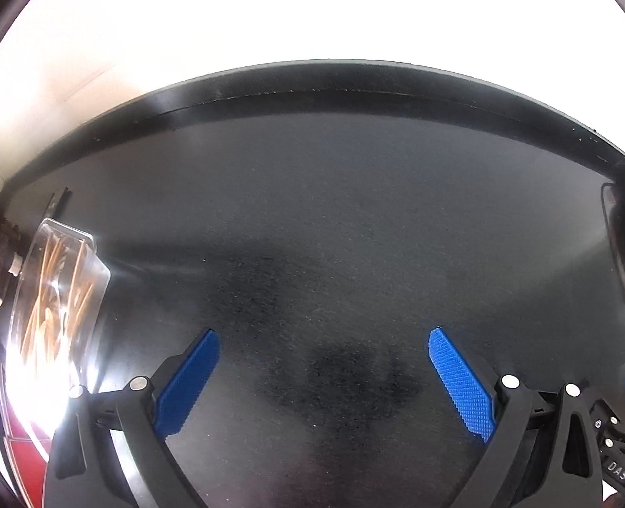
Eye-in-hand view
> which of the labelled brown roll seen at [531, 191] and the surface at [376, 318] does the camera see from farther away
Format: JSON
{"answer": null}
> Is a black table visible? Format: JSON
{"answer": true}
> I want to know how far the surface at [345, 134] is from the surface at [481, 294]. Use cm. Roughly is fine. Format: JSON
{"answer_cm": 21}
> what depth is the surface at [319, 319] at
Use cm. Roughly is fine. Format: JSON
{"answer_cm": 19}
